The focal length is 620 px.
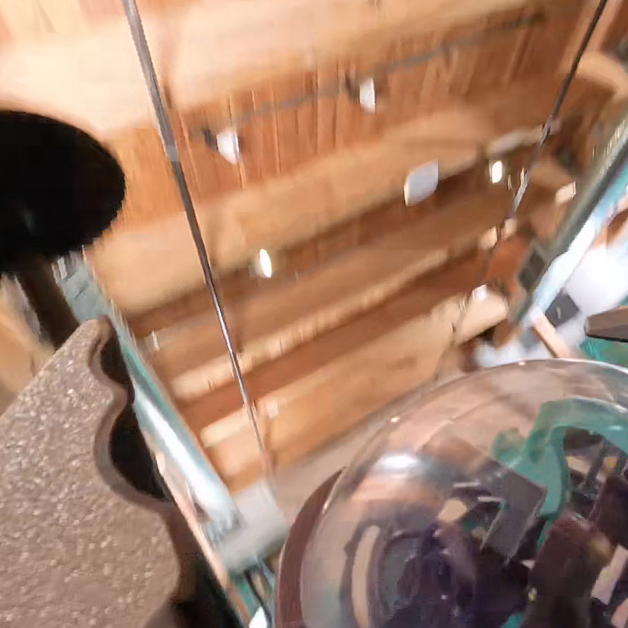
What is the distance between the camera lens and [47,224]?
4.080 feet

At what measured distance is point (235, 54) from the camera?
2.81m

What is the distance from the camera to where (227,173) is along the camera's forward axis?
388.1 cm

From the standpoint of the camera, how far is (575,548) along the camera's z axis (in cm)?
13.8

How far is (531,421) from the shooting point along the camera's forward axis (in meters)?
0.16

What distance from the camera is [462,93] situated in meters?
4.31

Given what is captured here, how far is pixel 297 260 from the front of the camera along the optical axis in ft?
16.41

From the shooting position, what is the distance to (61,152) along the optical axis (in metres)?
1.16
